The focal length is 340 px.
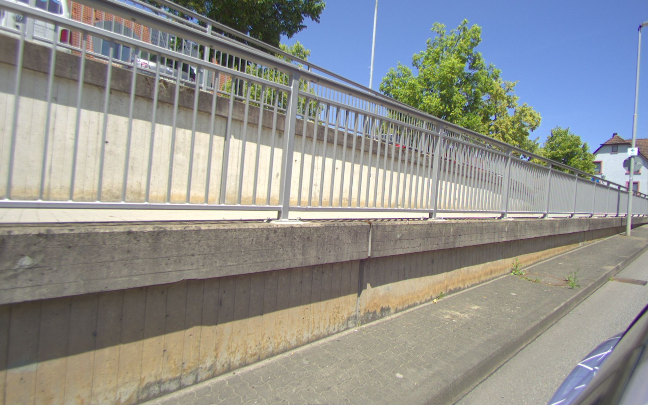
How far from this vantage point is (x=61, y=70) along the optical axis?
186 cm

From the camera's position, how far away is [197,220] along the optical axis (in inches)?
104

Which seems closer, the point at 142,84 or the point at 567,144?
the point at 142,84

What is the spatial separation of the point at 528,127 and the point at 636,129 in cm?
1341

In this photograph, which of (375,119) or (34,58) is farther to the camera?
(375,119)

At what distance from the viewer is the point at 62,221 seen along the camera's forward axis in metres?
2.06

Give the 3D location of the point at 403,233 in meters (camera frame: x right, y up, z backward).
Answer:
(0.93, -0.37, -3.72)

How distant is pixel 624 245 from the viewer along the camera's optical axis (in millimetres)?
9853

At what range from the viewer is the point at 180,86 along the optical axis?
90.0 inches

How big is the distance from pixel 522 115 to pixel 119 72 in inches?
1167

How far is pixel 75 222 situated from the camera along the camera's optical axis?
204cm

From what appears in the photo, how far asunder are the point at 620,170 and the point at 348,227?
2305 inches

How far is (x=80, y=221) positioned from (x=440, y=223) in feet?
12.1

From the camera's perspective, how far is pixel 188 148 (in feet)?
19.0

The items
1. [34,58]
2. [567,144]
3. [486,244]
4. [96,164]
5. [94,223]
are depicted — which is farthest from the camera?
[567,144]

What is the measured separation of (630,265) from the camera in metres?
7.74

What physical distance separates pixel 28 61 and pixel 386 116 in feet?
9.94

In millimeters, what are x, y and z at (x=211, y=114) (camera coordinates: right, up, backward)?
(-1973, 1470, -6110)

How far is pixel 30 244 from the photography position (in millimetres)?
1664

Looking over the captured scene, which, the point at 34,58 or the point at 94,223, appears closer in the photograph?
the point at 34,58

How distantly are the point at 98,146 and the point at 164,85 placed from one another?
12.1 feet

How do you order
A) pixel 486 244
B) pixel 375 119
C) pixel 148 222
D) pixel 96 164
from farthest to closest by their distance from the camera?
1. pixel 486 244
2. pixel 96 164
3. pixel 375 119
4. pixel 148 222

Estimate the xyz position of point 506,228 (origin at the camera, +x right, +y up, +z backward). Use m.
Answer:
(3.13, -0.49, -5.60)
